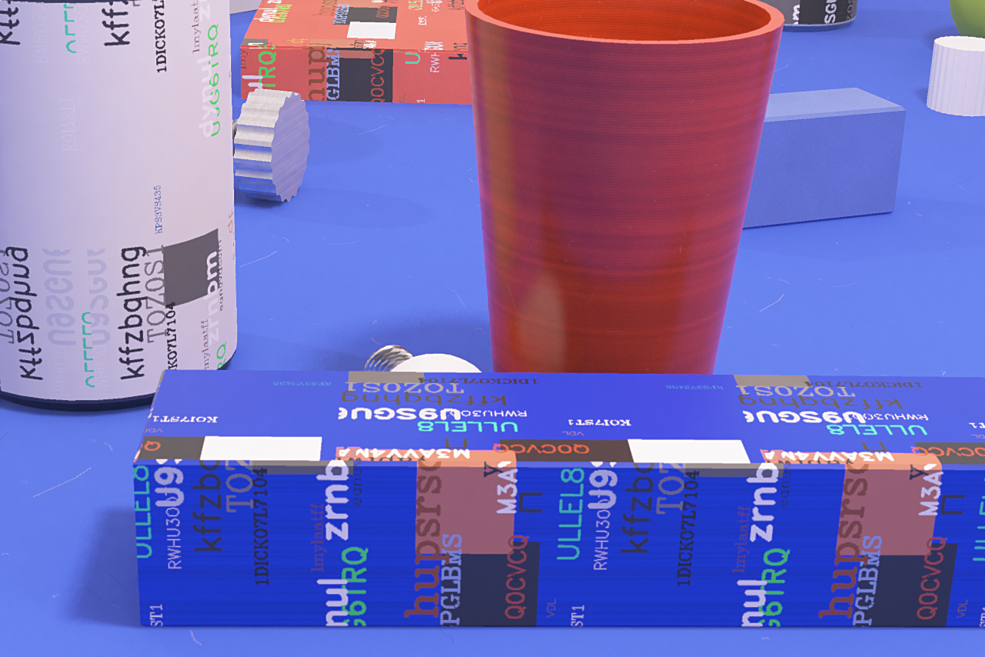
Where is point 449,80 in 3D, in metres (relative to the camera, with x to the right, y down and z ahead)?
(-0.018, -0.106, 0.748)

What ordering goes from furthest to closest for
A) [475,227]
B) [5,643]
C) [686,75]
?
[475,227] → [686,75] → [5,643]

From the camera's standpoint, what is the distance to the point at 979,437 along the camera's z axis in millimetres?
361

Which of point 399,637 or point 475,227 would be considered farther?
point 475,227

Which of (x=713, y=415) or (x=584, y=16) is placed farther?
(x=584, y=16)

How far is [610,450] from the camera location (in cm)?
34.9

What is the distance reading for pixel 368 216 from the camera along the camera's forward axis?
0.604 meters

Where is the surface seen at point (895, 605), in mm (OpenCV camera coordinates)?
(82, 57, 359)

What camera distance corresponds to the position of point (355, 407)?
36.5cm

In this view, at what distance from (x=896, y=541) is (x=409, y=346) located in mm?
180

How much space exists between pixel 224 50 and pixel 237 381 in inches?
4.15

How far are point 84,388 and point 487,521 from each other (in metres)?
0.140

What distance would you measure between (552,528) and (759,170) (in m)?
0.276

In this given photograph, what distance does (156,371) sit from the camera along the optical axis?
0.446 meters

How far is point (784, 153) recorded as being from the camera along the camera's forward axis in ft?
1.961

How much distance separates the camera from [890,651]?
1.158 ft

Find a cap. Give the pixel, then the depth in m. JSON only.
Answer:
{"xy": [958, 76], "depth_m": 0.757}

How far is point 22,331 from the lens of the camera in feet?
1.432
